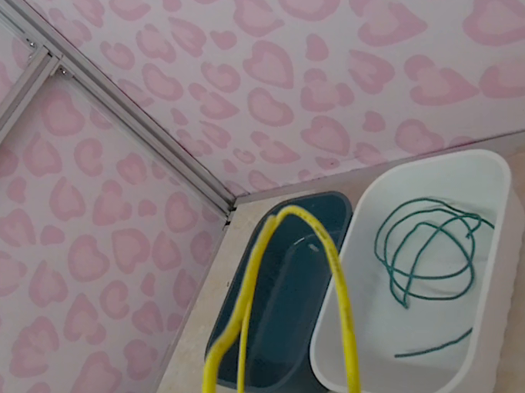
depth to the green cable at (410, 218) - 22.8 inches
